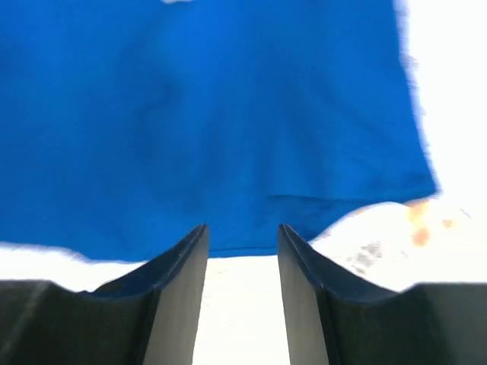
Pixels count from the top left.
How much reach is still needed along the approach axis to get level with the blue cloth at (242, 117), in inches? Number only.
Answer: 4.8
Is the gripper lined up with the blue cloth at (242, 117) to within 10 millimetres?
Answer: no
